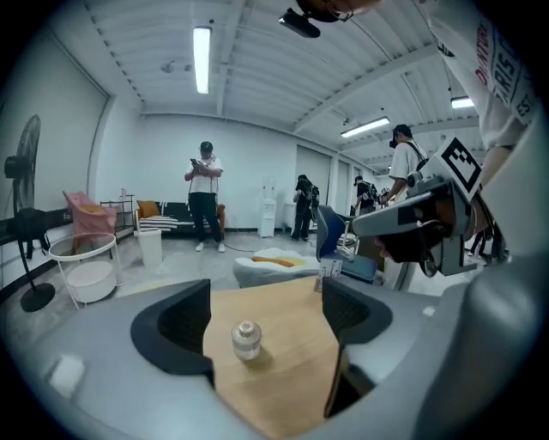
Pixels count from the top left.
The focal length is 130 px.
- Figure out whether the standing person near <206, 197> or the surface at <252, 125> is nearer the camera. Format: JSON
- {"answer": "standing person near <206, 197>"}
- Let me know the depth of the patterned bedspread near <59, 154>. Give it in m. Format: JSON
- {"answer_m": null}
